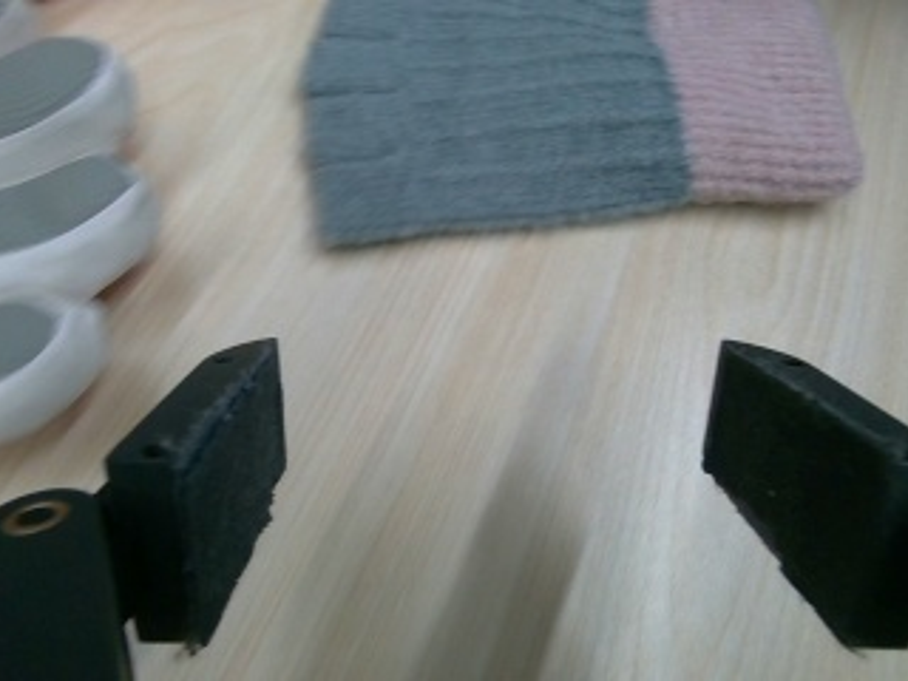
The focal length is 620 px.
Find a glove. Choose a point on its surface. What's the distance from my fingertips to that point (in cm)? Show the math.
Where the fingertips would meet: at (495, 381), depth ≈ 11.4 cm
Glove: at (523, 109), depth ≈ 16.6 cm
Forward = object depth − fingertip depth = 16.6 − 11.4 = 5.2 cm
Right of the fingertips ≈ 1.2 cm
Down from the fingertips ≈ -7.0 cm
Distance = √(forward² + right² + down²) = √(5.2² + 1.2² + (-7.0)²) = 8.8 cm
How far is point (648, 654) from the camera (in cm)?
12.5
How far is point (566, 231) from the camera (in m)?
0.167
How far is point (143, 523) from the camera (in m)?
0.065
